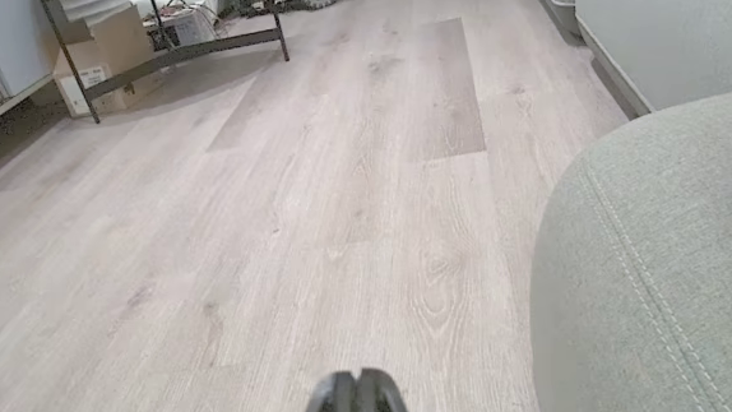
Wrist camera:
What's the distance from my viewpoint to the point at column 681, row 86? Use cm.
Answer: 92 centimeters.
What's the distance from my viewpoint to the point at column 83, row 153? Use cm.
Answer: 203 centimeters.
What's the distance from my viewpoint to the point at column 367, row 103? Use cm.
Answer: 181 centimeters.
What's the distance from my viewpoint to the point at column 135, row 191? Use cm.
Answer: 161 centimeters.
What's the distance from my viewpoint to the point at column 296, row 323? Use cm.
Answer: 96 centimeters.
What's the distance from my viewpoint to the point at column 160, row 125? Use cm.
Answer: 209 centimeters.
